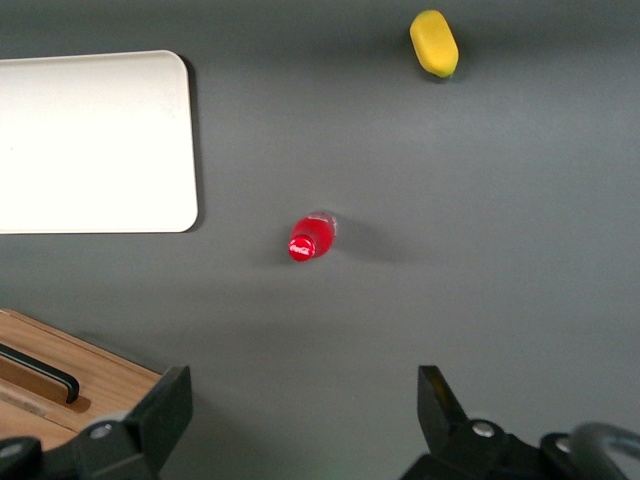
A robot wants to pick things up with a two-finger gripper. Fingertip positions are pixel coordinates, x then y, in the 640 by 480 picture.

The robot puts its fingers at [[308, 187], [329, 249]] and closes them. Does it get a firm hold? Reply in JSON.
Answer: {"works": false, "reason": "slips"}

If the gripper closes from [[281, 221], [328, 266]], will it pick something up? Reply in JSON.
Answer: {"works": true}

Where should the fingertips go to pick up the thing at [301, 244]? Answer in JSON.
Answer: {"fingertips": [[288, 224], [327, 256]]}

